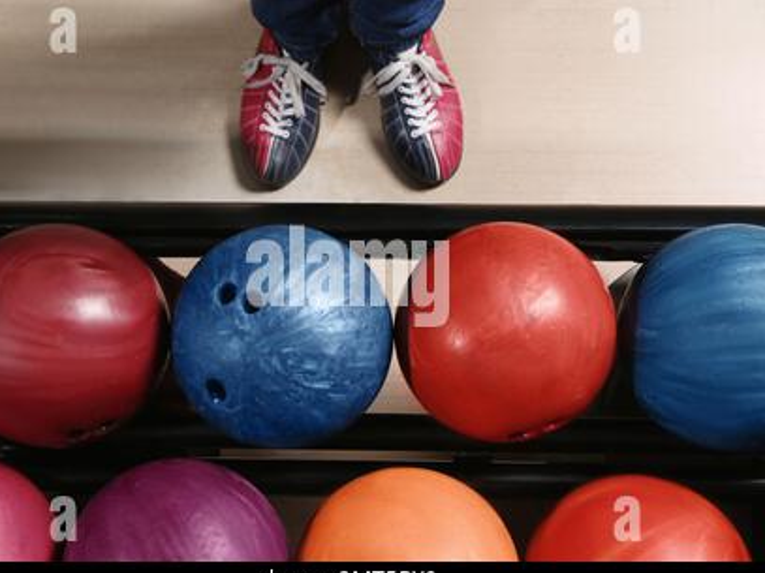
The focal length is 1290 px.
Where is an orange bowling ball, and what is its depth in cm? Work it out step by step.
Pixel: (636, 525)
Edges: (542, 525), (733, 526)
Apparent span = sqrt((733 - 542)^2 + (526 - 525)^2) = 191 px
True span: about 18.7 cm
Depth = focal length * true span / apparent span = 1290 * 18.7 / 191 = 126.3 cm
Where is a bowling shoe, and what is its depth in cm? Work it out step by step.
Pixel: (281, 111)
Edges: (273, 36), (279, 186)
Apparent span = sqrt((279 - 273)^2 + (186 - 36)^2) = 150 px
True span: about 19.5 cm
Depth = focal length * true span / apparent span = 1290 * 19.5 / 150 = 167.7 cm
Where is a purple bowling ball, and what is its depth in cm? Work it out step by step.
Pixel: (179, 517)
Edges: (78, 519), (277, 517)
Apparent span = sqrt((277 - 78)^2 + (519 - 517)^2) = 199 px
True span: about 19.2 cm
Depth = focal length * true span / apparent span = 1290 * 19.2 / 199 = 124.5 cm
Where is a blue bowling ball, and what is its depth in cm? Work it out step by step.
Pixel: (281, 337)
Edges: (243, 442), (320, 232)
Apparent span = sqrt((320 - 243)^2 + (442 - 232)^2) = 224 px
True span: about 21.8 cm
Depth = focal length * true span / apparent span = 1290 * 21.8 / 224 = 125.5 cm
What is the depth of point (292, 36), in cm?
159.1
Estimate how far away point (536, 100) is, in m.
1.727
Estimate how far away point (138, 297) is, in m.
1.298
